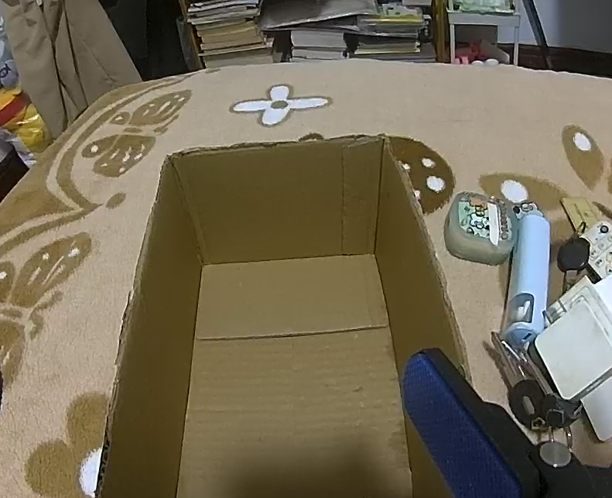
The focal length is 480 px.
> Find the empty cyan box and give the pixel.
No empty cyan box in view
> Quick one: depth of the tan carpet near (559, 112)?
~48.1 cm
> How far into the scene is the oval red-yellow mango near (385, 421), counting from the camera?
Not found
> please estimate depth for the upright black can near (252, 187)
Can't see any upright black can
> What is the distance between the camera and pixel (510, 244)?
~34.1 cm
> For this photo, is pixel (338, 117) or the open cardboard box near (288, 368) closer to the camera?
The open cardboard box near (288, 368)
